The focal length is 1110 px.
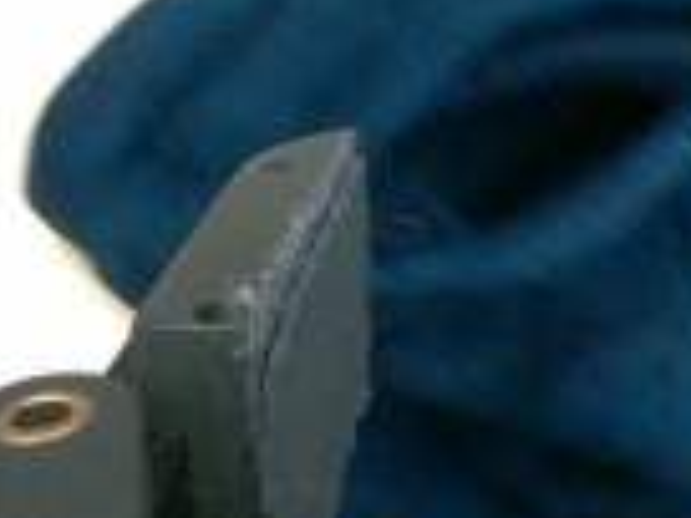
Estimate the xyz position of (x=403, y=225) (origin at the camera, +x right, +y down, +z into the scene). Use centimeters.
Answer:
(1.0, -0.6, 18.6)

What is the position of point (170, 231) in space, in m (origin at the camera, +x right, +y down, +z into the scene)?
(-0.028, -0.005, 0.191)

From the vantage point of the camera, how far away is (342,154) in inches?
4.01

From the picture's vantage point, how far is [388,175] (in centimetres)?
18.8

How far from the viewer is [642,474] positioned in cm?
16.2

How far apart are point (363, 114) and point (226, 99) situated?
0.087 feet

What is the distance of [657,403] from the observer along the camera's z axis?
0.161 meters

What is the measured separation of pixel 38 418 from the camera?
76 millimetres

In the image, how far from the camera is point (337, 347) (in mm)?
94

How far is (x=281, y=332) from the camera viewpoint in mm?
82

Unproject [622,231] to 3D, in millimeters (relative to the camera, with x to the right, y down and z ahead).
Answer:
(42, -4, 165)

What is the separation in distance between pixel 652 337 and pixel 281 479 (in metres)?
0.097

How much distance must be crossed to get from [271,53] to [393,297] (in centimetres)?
5.7

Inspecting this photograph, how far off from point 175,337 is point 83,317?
12.8 cm

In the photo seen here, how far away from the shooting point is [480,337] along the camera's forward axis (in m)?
0.169

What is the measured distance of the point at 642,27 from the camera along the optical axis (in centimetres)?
17.7
